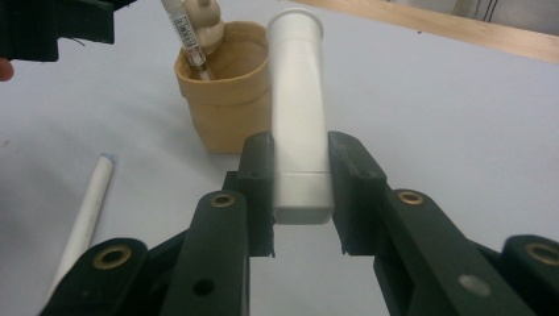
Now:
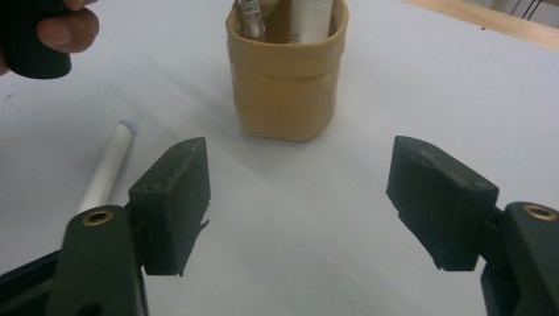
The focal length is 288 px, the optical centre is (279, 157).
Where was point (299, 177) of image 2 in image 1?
hidden
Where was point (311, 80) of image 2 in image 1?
[250, 104]
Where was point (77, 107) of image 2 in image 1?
[64, 146]
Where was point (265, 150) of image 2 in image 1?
[227, 165]
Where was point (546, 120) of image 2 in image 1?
[468, 110]
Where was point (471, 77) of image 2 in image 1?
[406, 78]
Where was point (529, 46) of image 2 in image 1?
[458, 44]
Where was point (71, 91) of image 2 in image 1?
[59, 132]
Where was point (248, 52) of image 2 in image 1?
[193, 88]
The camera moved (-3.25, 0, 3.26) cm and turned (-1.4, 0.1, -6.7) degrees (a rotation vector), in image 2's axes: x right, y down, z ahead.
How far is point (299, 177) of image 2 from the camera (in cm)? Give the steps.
Same point in image 1: hidden, so can't triangulate
Depth by eye ~ 18.2 cm
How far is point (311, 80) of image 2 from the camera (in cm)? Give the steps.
Same point in image 1: (250, 104)
Lens distortion: small
Corrected for the turn = (250, 104) rotated by (1.4, -0.1, 6.7) degrees = (256, 94)
Disparity in x = 256 - 311 = -55 px
Pixels from centre = 256 - 279 = -23 px
Depth = (focal length * move right - pixels from centre * move ahead) / disparity = (288 * (-3.25) - (-23) * 3.26) / (-55) = (-936 - (-74.98)) / (-55) = -861.02 / (-55) = 15.7 cm
